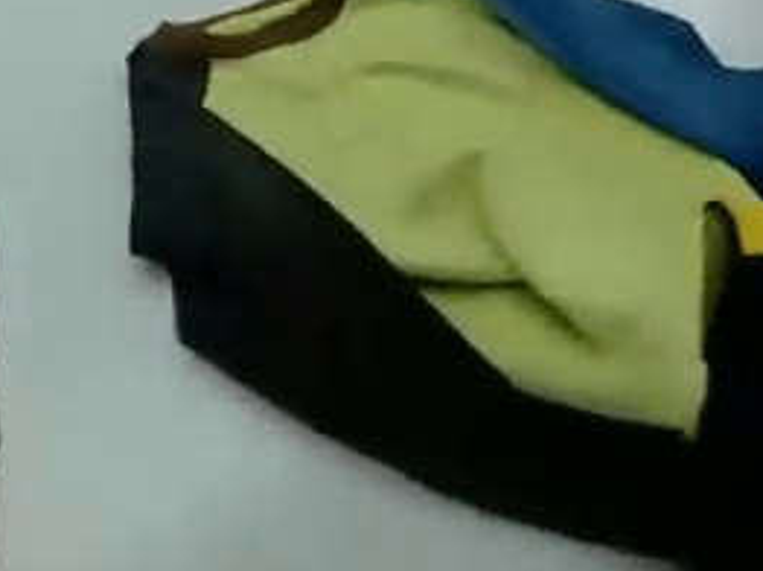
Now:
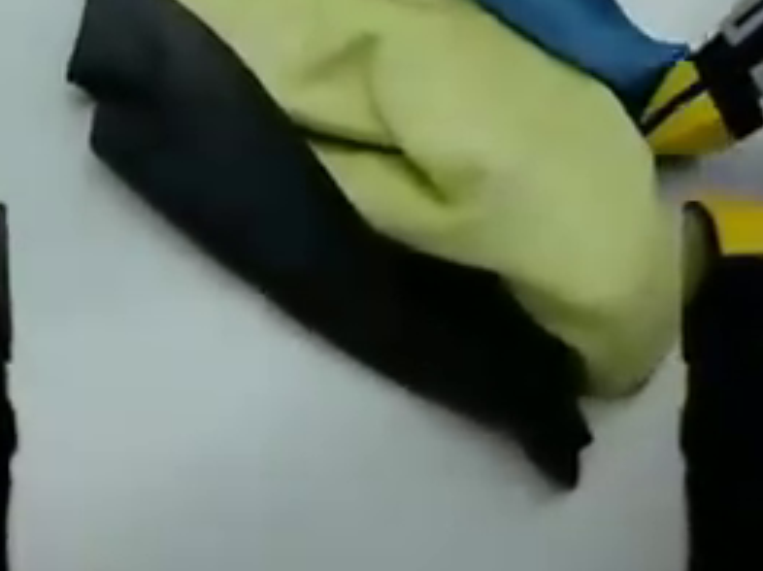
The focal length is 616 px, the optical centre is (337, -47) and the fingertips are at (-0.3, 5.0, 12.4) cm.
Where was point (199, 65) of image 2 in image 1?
[277, 212]
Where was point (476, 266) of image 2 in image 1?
[640, 417]
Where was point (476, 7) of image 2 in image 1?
[570, 85]
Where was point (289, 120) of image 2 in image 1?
[397, 270]
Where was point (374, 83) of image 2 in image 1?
[485, 210]
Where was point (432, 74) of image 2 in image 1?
[544, 184]
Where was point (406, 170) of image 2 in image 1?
[537, 307]
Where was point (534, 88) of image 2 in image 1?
[654, 180]
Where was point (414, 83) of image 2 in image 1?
[527, 199]
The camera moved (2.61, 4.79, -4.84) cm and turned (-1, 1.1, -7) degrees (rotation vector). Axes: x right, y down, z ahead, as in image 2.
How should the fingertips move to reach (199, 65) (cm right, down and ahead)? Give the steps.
In image 1: (277, 212)
Lens distortion: too large to triangulate
Estimated depth ≈ 28.0 cm
Right of the camera ≈ -6.5 cm
Down from the camera ≈ 5.3 cm
Offset = (right, down, depth) - fingertips = (-6.5, 5.3, 28.0) - (-0.3, 5.0, 12.4) = (-6.2, 0.3, 15.6) cm
Between the fingers? no
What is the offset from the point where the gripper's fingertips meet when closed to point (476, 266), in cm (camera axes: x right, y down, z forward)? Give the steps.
In image 1: (640, 417)
Lens distortion: too large to triangulate
Estimated depth ≈ 18.8 cm
Right of the camera ≈ 4.7 cm
Down from the camera ≈ 10.8 cm
Offset = (right, down, depth) - fingertips = (4.7, 10.8, 18.8) - (-0.3, 5.0, 12.4) = (5.0, 5.8, 6.4) cm
Between the fingers? no
